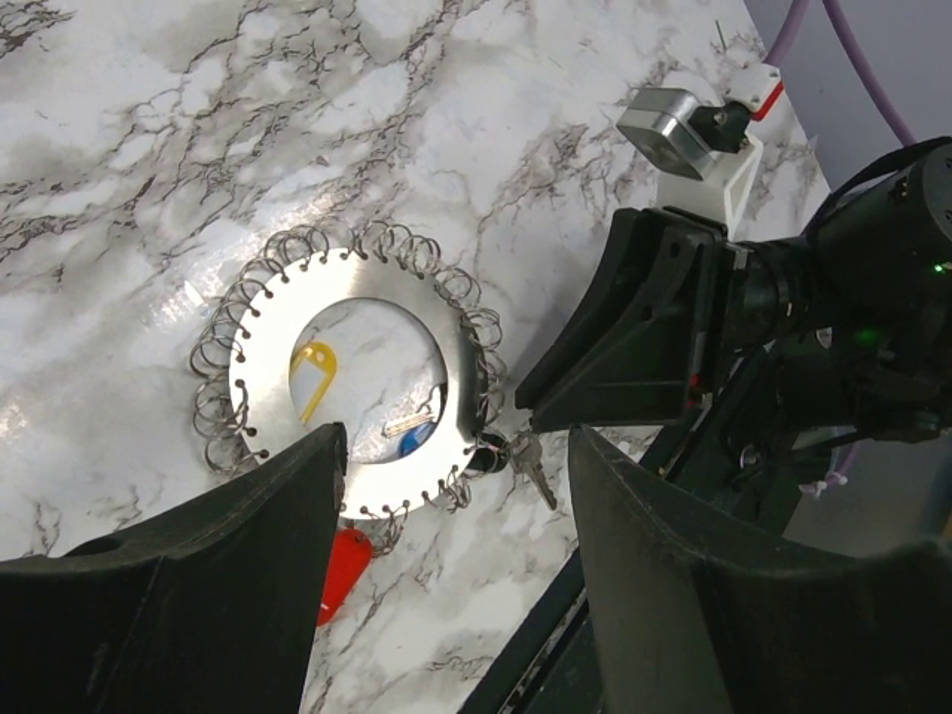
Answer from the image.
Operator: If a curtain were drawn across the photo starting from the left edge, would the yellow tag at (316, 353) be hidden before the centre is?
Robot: Yes
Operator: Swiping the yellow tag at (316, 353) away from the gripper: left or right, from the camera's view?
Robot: Left
